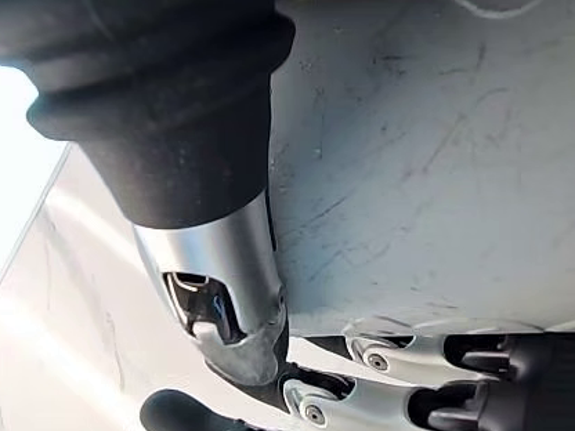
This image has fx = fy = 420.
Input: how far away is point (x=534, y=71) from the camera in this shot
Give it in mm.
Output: Its depth is about 76 millimeters.
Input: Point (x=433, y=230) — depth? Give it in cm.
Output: Around 8.7 centimeters.
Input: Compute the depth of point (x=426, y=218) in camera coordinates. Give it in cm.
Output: Roughly 8.6 centimeters from the viewpoint.
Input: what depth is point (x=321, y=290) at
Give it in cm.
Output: I'd estimate 9.6 centimeters.
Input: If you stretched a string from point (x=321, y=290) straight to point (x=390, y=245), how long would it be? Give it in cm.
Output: Looks like 1.8 centimeters.
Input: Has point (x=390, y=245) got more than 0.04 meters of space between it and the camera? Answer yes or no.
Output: Yes
